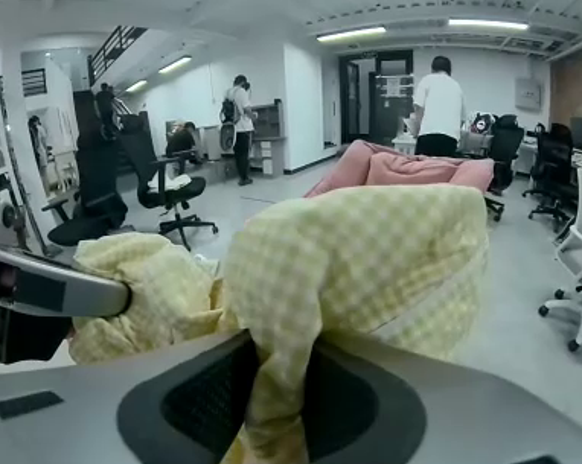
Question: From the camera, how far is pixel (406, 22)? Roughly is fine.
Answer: Somewhere near 3.0 m.

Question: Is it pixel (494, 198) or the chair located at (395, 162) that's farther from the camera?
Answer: The farther one is pixel (494, 198).

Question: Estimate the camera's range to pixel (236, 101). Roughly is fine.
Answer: About 3.0 m.

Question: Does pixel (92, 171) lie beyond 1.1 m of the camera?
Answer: Yep

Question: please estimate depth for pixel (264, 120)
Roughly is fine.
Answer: 3.8 m, roughly.

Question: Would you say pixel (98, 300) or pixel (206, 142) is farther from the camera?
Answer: Pixel (206, 142) sits farther back.

